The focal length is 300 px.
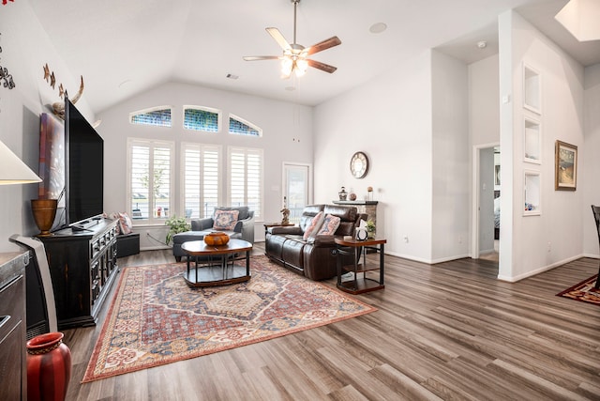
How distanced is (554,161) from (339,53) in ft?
13.2

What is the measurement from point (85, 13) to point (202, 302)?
3.13m

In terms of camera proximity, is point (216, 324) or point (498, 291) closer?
point (216, 324)

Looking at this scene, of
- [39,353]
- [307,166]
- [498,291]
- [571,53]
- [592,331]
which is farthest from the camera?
[307,166]

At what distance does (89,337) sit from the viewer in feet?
8.08

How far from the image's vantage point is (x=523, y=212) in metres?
4.25

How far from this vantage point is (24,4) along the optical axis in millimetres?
2424

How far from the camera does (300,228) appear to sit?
5.25m

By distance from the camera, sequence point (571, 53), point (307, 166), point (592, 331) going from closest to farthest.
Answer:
point (592, 331) → point (571, 53) → point (307, 166)

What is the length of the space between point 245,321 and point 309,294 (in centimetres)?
99

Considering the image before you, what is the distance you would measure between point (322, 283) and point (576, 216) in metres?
5.14

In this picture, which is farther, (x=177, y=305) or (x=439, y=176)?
(x=439, y=176)

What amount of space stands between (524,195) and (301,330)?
148 inches

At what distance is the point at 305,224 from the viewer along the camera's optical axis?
16.9 ft

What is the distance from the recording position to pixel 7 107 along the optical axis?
7.22 feet

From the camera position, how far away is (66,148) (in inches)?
107

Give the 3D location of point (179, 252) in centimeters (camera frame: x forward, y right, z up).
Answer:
(518, -209, -89)

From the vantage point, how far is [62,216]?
3326 millimetres

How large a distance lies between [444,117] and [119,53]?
5.26 metres

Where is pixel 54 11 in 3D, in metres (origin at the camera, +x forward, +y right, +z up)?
(2.68, -2.20, 1.69)

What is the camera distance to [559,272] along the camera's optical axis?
4586 millimetres

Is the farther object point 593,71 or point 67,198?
point 593,71

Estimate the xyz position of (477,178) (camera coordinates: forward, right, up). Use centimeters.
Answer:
(565, 336, 41)
